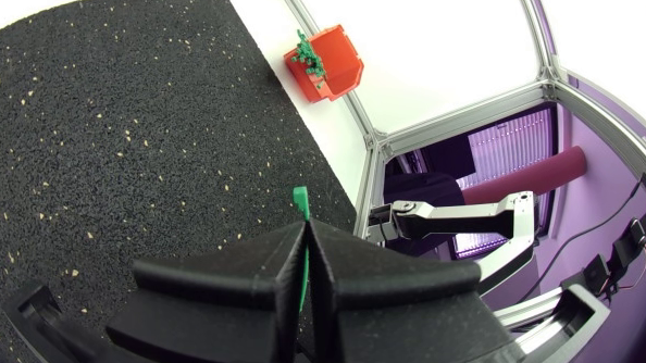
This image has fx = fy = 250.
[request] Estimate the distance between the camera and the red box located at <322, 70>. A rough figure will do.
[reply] 41 cm
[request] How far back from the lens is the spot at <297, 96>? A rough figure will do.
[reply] 51 cm
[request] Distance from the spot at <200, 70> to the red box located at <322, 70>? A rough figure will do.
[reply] 22 cm
